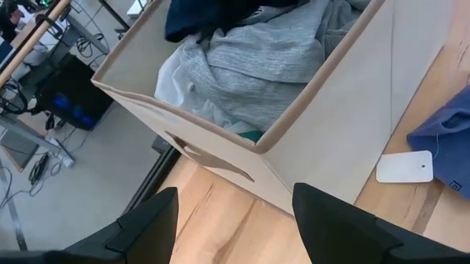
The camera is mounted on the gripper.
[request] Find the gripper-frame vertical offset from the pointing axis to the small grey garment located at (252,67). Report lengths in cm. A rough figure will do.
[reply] 4 cm up
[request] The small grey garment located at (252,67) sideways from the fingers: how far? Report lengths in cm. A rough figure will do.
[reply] 3 cm to the right
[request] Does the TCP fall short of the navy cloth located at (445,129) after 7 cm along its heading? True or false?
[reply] True
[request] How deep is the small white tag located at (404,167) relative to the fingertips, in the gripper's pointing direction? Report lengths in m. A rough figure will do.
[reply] 0.17 m
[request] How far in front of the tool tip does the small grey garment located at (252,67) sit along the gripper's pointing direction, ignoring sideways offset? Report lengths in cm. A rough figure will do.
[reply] 17 cm
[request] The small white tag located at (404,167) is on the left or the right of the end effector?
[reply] Right
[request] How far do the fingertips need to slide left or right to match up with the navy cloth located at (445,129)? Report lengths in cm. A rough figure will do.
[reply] 22 cm to the right
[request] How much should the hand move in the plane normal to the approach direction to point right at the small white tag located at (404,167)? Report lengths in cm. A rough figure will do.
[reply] 20 cm to the right, then 6 cm down
